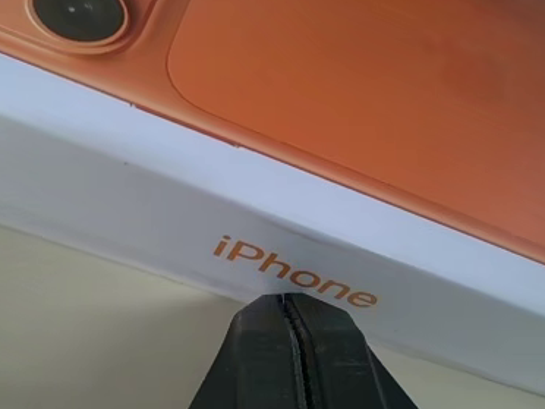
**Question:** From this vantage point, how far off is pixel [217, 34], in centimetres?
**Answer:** That's 9.2 centimetres.

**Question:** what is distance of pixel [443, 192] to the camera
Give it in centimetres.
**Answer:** Approximately 9.1 centimetres.

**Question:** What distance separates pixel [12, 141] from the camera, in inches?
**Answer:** Looks like 3.1 inches.

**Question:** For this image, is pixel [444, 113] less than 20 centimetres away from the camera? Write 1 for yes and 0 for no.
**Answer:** 1

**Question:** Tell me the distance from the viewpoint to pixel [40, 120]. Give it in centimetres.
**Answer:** About 7.5 centimetres from the camera.

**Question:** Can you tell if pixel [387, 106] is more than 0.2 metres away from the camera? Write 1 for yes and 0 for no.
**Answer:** 0

